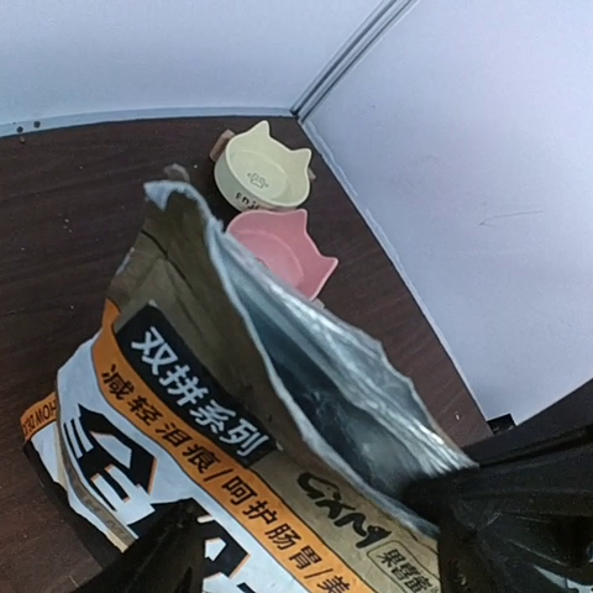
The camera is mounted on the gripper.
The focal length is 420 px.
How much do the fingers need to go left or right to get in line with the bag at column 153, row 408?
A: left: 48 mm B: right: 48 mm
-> A
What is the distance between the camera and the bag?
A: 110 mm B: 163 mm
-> A
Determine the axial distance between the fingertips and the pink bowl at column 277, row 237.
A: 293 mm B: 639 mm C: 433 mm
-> C
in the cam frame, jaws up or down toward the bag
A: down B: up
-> B
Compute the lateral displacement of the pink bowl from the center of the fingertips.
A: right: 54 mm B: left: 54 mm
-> B
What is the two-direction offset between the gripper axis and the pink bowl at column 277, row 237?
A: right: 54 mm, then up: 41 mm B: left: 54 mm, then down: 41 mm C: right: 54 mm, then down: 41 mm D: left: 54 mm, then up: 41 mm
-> B
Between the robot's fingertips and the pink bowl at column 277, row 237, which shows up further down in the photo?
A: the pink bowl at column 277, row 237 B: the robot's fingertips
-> B
